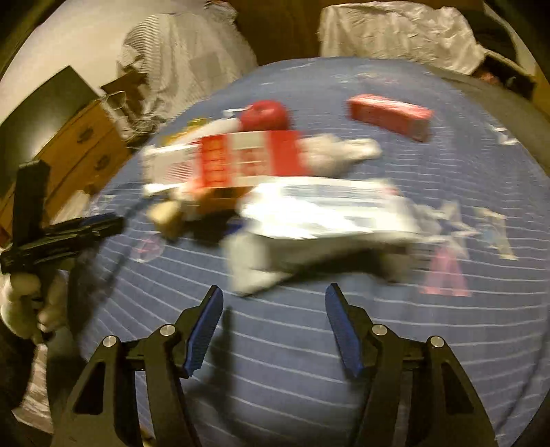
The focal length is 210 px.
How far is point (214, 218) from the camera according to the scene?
20.8 cm

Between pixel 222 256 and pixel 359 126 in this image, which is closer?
pixel 222 256

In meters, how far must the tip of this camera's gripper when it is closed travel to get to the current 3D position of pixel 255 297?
0.026

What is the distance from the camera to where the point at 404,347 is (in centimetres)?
6.5

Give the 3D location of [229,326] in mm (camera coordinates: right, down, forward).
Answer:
(-33, 65, 139)

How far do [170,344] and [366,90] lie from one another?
21.04 inches

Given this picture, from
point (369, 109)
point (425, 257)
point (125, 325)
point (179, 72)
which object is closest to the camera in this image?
point (425, 257)

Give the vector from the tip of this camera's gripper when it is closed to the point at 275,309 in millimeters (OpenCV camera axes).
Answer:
(-1, 15, 12)

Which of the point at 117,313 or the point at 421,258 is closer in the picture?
the point at 421,258

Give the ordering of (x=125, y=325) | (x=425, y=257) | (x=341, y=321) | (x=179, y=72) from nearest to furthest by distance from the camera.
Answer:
1. (x=341, y=321)
2. (x=425, y=257)
3. (x=125, y=325)
4. (x=179, y=72)

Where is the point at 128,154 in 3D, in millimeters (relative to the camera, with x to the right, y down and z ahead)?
(-767, -422, 848)

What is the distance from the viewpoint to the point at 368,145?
8.93 inches

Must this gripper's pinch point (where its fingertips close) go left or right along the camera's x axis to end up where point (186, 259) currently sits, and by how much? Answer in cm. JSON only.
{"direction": "left", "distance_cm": 8.6}

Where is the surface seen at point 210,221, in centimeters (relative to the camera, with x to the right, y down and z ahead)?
(-6.5, -1.4, 20.7)

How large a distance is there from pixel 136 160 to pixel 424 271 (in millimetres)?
579

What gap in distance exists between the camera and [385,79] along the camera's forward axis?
0.415m

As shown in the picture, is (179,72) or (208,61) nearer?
(179,72)

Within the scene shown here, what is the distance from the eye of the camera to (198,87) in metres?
1.062

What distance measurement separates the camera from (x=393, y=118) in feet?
0.735

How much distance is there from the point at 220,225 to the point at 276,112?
0.536 ft

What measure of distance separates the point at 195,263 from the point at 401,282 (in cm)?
17.1

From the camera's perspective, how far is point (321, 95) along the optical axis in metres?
0.382

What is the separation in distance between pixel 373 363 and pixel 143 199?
334 millimetres

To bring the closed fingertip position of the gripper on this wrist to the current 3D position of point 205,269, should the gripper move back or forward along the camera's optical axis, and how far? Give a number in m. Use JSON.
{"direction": "forward", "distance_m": 0.047}

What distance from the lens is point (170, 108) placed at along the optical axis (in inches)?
40.06

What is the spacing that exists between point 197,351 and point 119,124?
4.727ft

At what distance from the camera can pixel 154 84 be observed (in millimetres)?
940
